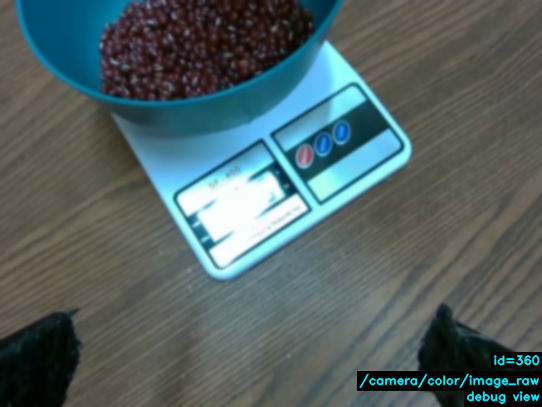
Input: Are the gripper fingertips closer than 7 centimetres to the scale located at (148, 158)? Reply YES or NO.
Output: NO
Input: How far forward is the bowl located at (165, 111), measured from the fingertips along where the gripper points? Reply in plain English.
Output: Still 9 centimetres.
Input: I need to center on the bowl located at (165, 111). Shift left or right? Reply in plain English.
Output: left
